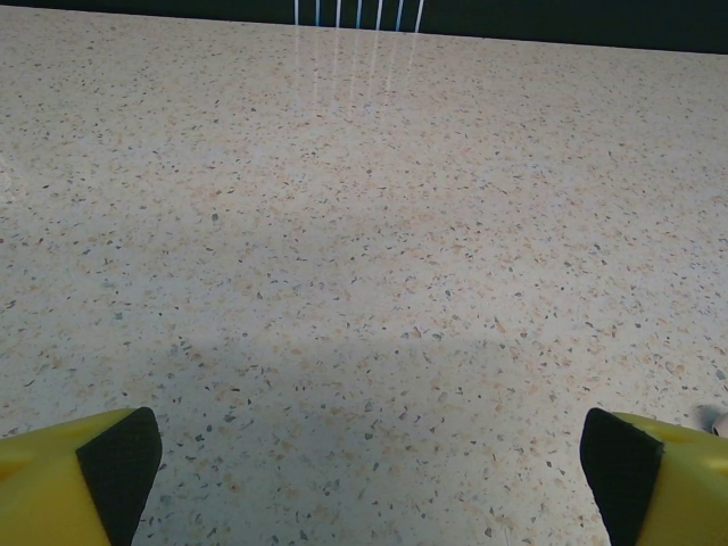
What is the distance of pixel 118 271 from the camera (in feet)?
0.673

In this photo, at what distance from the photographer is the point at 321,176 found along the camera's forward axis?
0.263m

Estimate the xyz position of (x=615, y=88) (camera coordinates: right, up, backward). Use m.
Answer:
(0.218, 0.159, -0.379)

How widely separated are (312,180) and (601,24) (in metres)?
0.360

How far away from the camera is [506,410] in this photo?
0.182m

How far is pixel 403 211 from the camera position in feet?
0.824

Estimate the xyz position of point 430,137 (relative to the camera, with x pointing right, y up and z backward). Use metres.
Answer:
(0.045, 0.092, -0.302)

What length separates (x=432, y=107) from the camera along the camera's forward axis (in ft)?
1.069

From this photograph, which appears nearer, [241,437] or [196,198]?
[241,437]

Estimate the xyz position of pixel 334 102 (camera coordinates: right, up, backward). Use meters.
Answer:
(-0.021, 0.121, -0.316)

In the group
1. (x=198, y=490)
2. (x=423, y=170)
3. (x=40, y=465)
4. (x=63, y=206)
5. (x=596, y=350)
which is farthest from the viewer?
(x=423, y=170)

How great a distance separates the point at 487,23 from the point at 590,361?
0.349 metres

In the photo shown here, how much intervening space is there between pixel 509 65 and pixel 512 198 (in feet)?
0.598

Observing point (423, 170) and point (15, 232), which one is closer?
point (15, 232)

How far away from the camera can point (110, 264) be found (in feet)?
0.681

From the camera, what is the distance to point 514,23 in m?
0.417

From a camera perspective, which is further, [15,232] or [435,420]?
[15,232]

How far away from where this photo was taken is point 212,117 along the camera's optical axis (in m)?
0.290

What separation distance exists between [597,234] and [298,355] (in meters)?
0.186

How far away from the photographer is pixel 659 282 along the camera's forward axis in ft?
0.778

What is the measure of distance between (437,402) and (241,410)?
78 mm

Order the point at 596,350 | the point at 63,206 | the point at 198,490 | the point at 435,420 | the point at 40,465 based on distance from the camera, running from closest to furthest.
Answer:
the point at 40,465
the point at 198,490
the point at 435,420
the point at 596,350
the point at 63,206

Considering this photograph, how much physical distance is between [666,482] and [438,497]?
0.102 meters
